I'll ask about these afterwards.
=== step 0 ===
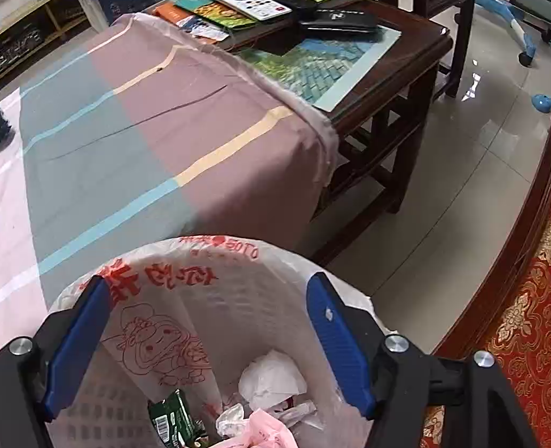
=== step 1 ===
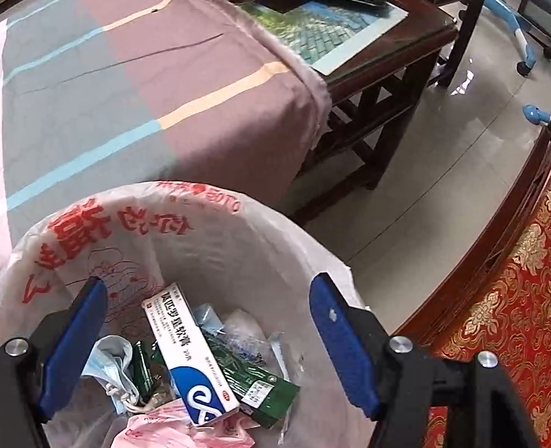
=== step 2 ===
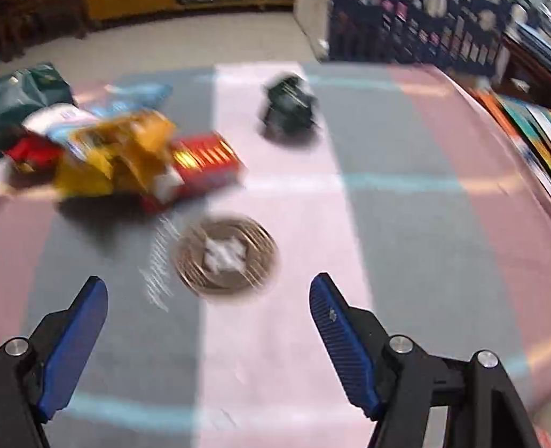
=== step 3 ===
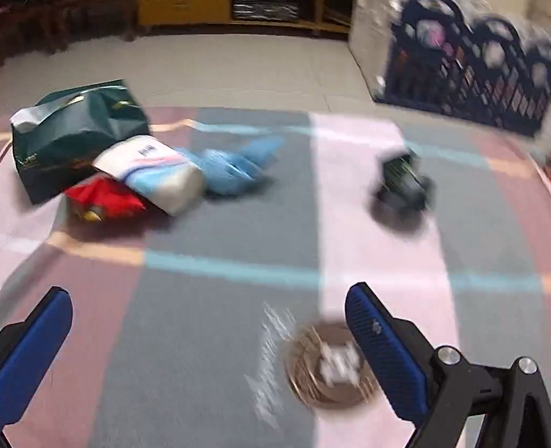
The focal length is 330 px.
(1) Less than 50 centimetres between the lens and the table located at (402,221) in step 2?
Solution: yes
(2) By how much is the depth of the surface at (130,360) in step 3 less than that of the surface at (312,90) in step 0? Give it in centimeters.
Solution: 11.5 centimetres
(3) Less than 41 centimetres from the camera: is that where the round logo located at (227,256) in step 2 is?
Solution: yes
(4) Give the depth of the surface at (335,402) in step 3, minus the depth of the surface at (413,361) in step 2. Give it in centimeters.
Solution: 14.1 centimetres
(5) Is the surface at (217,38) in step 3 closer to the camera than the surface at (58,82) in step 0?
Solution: no
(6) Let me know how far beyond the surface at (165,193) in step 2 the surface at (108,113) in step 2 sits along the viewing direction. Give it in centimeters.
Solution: roughly 5.6 centimetres
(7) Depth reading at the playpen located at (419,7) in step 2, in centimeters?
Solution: roughly 122.8 centimetres
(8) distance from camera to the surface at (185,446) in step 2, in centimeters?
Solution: roughly 17.7 centimetres
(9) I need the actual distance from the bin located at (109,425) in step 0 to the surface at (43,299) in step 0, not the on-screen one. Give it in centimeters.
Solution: roughly 14.4 centimetres
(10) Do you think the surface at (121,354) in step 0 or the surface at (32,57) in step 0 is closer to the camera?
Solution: the surface at (121,354) in step 0
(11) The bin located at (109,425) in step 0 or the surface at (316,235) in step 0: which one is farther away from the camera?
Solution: the surface at (316,235) in step 0
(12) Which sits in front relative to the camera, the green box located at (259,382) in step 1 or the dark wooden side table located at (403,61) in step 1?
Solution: the green box
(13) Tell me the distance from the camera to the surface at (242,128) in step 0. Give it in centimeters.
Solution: roughly 30.3 centimetres
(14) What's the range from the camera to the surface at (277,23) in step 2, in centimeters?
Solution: roughly 184.1 centimetres
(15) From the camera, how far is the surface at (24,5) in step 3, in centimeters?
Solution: roughly 145.9 centimetres
